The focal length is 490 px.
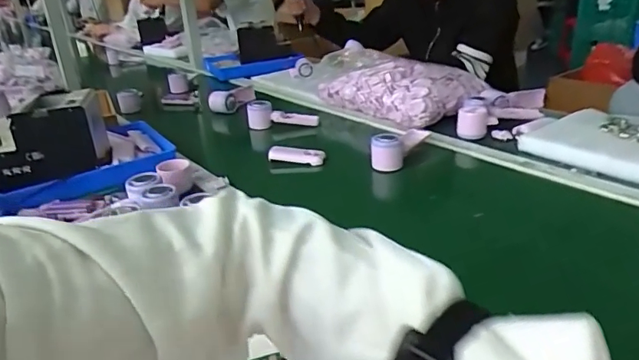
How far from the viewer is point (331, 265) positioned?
28.6cm

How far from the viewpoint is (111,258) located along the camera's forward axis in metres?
0.259

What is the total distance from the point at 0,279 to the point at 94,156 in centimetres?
65.2

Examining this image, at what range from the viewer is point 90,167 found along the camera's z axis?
82.7 centimetres

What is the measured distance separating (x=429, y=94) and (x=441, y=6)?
721 mm

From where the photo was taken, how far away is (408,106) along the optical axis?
1034mm

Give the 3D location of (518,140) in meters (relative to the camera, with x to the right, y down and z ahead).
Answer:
(0.375, -0.074, 0.934)

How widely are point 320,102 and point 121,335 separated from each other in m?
1.027

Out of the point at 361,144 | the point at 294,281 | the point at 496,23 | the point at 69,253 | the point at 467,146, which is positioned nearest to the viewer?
the point at 69,253

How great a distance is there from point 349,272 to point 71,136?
0.697m

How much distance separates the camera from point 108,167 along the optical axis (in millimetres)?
845

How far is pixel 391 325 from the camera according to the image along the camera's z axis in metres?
0.267

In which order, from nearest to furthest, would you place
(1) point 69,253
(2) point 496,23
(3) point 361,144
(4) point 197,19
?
(1) point 69,253 < (3) point 361,144 < (2) point 496,23 < (4) point 197,19

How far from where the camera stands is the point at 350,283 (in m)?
0.279

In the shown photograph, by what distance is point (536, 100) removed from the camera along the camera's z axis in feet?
3.658

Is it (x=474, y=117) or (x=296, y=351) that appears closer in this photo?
(x=296, y=351)

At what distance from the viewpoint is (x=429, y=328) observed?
262mm

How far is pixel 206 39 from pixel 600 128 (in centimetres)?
145.6

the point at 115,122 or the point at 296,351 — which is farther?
the point at 115,122

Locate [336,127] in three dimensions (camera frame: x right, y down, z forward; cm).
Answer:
(4.3, -13.5, 124.1)

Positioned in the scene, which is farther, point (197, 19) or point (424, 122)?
point (197, 19)

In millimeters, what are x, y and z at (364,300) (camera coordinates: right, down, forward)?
(25, 67, 273)

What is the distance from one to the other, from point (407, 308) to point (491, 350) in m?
0.046
